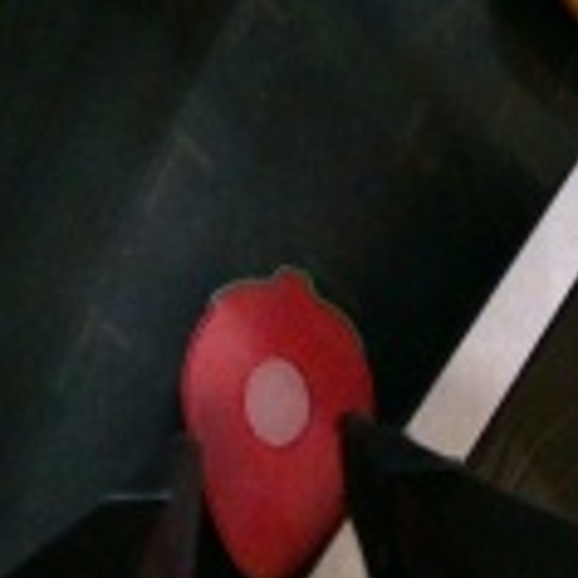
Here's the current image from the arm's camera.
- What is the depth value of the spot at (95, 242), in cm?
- 19.2 cm
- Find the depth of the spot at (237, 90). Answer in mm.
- 207 mm
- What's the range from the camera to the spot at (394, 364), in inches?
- 8.2 in
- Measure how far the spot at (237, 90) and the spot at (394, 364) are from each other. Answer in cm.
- 6.9 cm
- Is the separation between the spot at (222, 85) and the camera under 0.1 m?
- no
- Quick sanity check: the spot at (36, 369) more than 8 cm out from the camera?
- yes
